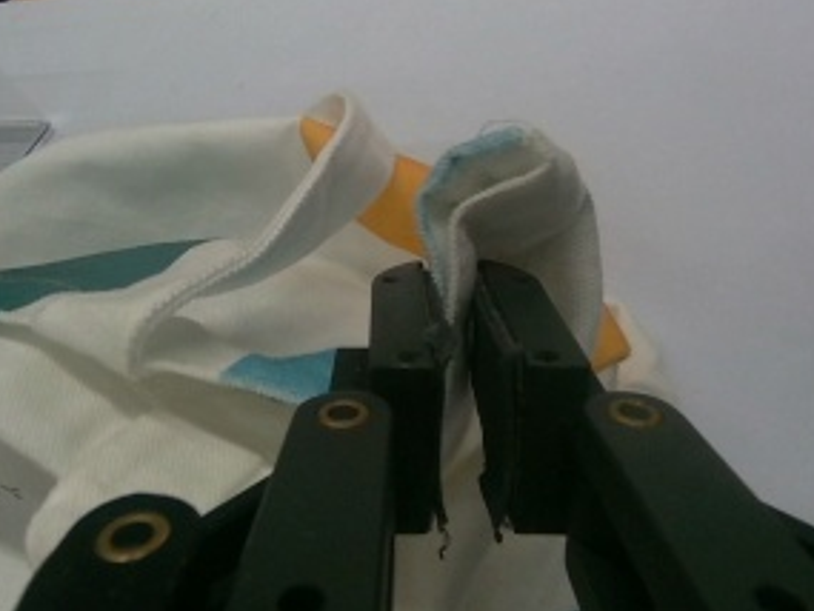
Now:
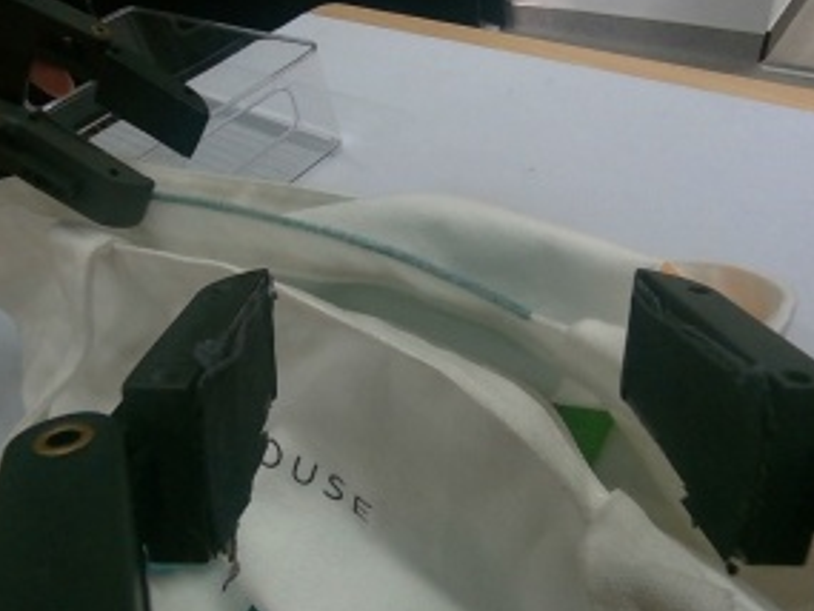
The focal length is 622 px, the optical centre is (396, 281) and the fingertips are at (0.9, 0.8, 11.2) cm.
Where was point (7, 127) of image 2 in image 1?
out of view
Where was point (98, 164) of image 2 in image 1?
out of view
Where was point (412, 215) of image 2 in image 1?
[59, 165]
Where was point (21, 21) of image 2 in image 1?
out of view
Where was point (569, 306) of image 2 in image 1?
[249, 201]
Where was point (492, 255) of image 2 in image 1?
[151, 175]
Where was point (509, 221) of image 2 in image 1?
[157, 135]
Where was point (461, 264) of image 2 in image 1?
[126, 197]
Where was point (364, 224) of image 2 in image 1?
out of view
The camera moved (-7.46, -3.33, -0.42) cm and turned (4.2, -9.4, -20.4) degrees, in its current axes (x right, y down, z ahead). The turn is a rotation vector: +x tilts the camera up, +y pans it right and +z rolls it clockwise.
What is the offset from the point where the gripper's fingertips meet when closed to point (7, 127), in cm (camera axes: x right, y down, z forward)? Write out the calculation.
Same point in image 1: out of view, so can't triangulate
Depth ≈ 18.9 cm
Right of the camera ≈ -12.0 cm
Down from the camera ≈ -4.7 cm
From the fingertips = (right, down, depth) - fingertips = (-12.0, -4.7, 18.9) - (0.9, 0.8, 11.2) = (-12.9, -5.5, 7.7) cm
Between the fingers? no
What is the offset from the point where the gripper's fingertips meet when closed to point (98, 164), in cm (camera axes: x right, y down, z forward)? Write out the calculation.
Same point in image 1: out of view, so can't triangulate
Depth ≈ 19.9 cm
Right of the camera = (x - centre x) · depth / focal length = (98 - 396) · 19.9 / 622 = -9.5 cm
Down from the camera = (y - centre y) · depth / focal length = (164 - 281) · 19.9 / 622 = -3.7 cm
From the fingertips = (right, down, depth) - fingertips = (-9.5, -3.7, 19.9) - (0.9, 0.8, 11.2) = (-10.4, -4.5, 8.7) cm
Between the fingers? no
